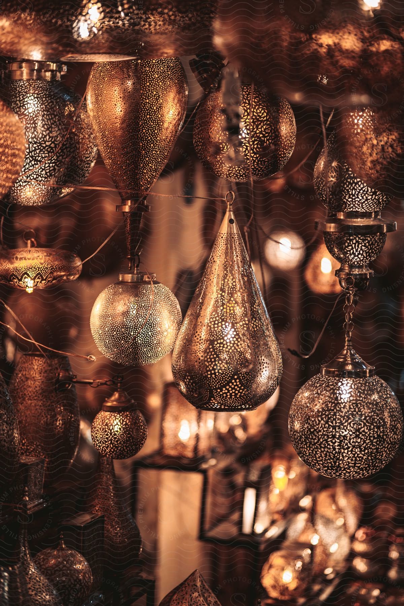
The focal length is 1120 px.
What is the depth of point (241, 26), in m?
1.873
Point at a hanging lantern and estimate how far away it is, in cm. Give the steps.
Pixel: (226, 334)
Edges: (225, 410), (230, 203)
Span in pixels = √((230 − 225)² + (410 − 203)²) = 207 px
Real span ≈ 40.7 cm
Depth = focal length × real span ÷ span in pixels = 1120 × 40.7 ÷ 207 = 220.2 cm
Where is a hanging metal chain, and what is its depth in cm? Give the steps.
Pixel: (349, 306)
Edges: (347, 342), (351, 275)
Span in pixels = √((351 − 347)² + (342 − 275)²) = 67 px
Real span ≈ 13.2 cm
Depth = focal length × real span ÷ span in pixels = 1120 × 13.2 ÷ 67 = 220.7 cm
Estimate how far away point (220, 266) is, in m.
2.212
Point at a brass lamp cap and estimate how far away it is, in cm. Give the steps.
Pixel: (347, 365)
Edges: (323, 365), (373, 366)
Span in pixels = √((373 − 323)² + (366 − 365)²) = 50 px
Real span ≈ 9.9 cm
Depth = focal length × real span ÷ span in pixels = 1120 × 9.9 ÷ 50 = 221.8 cm
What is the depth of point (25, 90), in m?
2.345
